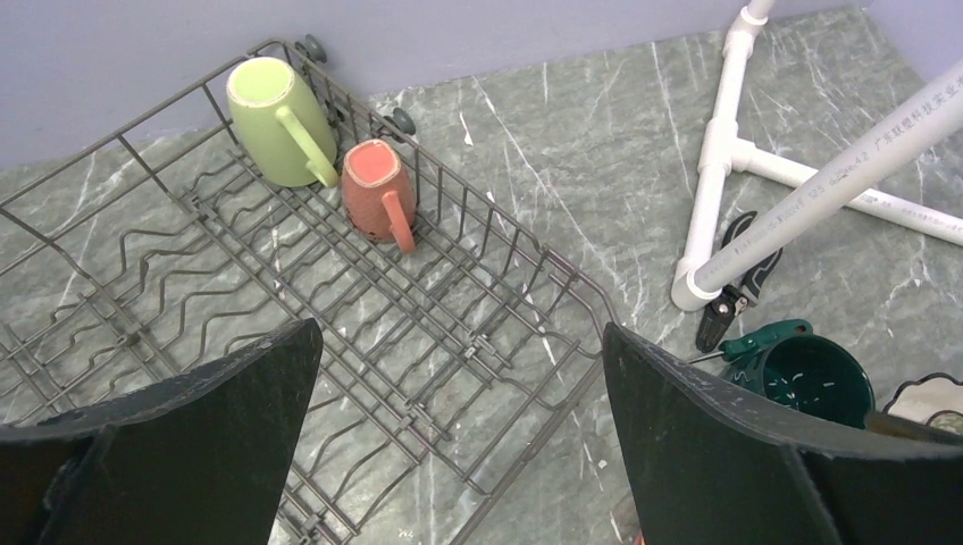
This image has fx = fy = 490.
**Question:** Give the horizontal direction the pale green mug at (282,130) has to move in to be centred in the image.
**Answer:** right

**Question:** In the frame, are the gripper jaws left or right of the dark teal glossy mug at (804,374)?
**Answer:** left

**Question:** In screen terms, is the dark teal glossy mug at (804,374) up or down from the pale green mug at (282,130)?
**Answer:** down

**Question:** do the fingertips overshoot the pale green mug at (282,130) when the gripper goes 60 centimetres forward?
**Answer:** Yes.

